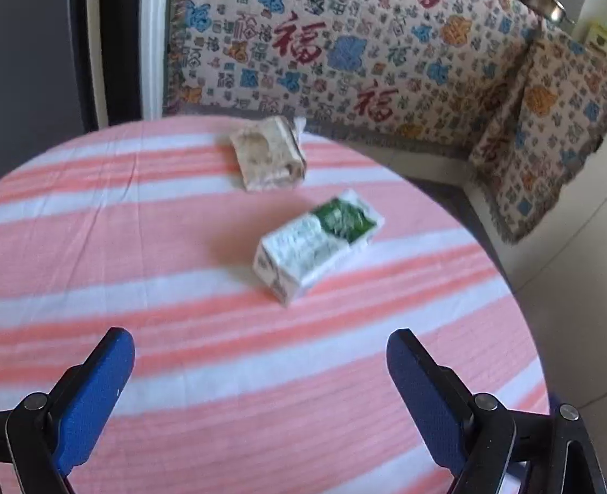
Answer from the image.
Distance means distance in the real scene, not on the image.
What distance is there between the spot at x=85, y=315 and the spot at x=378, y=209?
10.5 inches.
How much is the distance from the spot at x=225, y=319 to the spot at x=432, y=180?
38.5 inches.
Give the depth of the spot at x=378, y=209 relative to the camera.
12.7 inches.
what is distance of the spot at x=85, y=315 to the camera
6.6 inches.
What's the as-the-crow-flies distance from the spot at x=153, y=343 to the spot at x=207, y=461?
3.0 inches.
